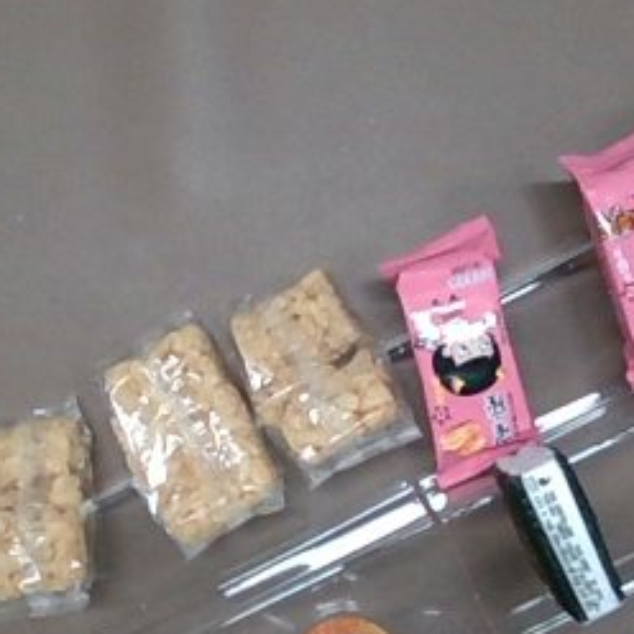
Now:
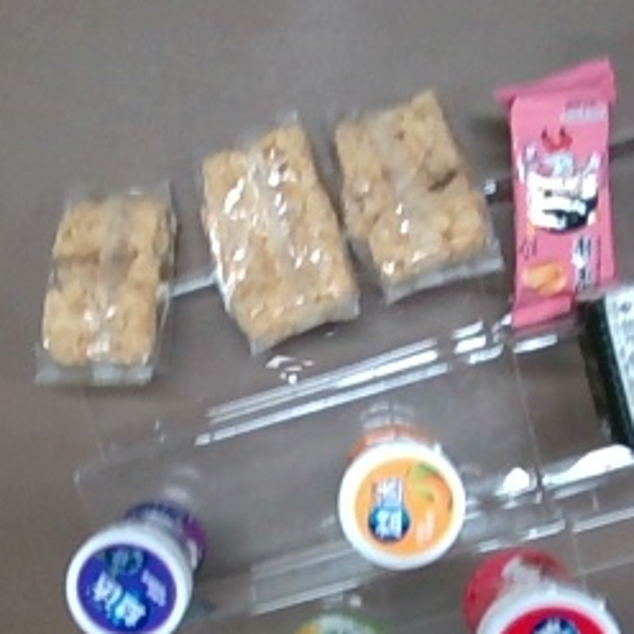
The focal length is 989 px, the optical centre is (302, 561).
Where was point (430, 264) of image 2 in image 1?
[347, 443]
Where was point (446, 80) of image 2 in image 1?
[331, 252]
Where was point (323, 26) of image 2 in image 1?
[201, 222]
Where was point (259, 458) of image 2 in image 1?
out of view
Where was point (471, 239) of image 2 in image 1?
[383, 412]
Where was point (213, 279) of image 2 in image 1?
[135, 487]
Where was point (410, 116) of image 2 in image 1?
[301, 297]
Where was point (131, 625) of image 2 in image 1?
out of view
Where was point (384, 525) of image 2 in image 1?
out of view
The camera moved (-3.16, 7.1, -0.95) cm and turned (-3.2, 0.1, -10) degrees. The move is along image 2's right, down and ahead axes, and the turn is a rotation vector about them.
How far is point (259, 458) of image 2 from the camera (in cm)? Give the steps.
In image 1: out of view, so can't triangulate
Depth by eye ≈ 59.3 cm
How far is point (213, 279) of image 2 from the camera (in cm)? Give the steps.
In image 1: (135, 487)
Lens distortion: small
Corrected for the turn = (135, 487) rotated by (3.2, -0.1, 10) degrees = (152, 403)
Shift in y = 403 - 279 = 124 px
Pixels from centre = 403 - 561 = -158 px
Depth = (focal length × move down - pixels from centre × move ahead) / shift = (989 × 7.1 - (-158) × (-0.95)) / 124 = (7021.9 - 150.1) / 124 = 6871.8 / 124 = 55.4 cm
